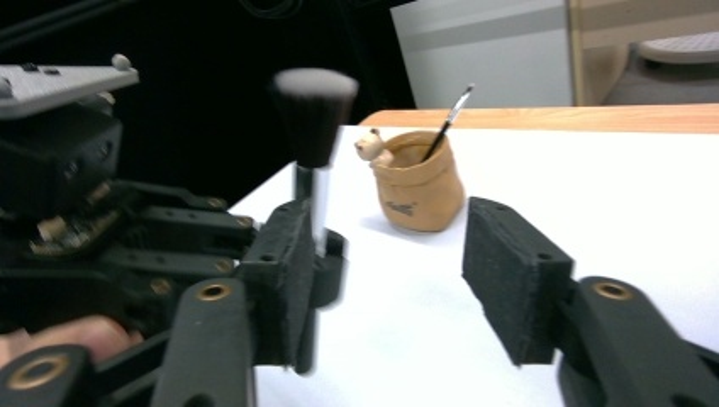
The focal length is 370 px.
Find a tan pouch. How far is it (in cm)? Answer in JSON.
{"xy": [421, 190], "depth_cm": 32.7}
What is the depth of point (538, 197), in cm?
34.2
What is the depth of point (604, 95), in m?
1.543
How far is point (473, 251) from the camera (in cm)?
9.6
